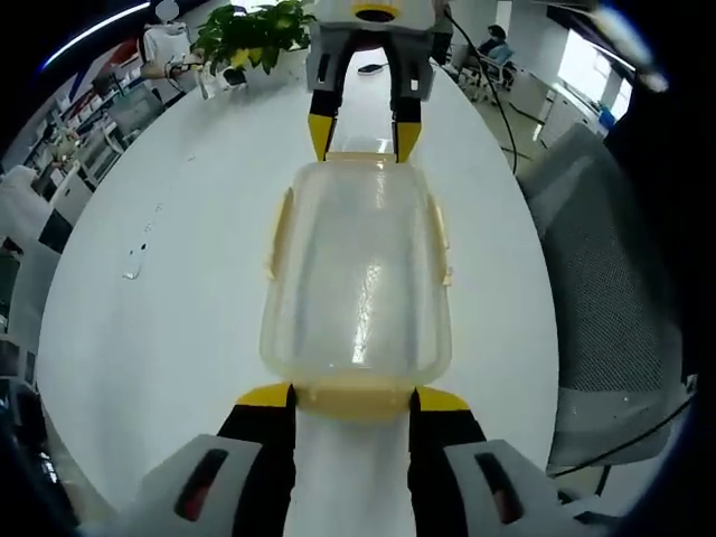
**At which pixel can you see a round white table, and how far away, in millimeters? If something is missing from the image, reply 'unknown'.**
(167, 281), 240 mm

